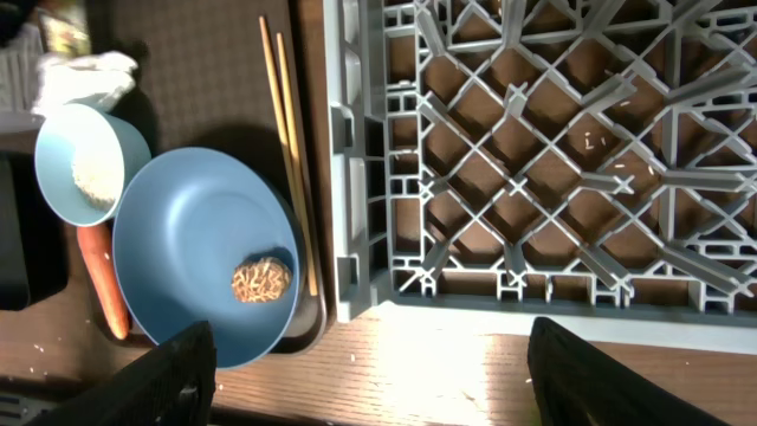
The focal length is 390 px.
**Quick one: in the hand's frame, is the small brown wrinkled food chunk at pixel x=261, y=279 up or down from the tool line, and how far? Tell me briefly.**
Go 13.2 centimetres down.

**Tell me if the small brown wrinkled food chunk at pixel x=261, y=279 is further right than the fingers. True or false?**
false

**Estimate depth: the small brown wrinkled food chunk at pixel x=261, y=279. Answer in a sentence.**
The small brown wrinkled food chunk at pixel x=261, y=279 lies at roughly 35.1 centimetres from the camera.

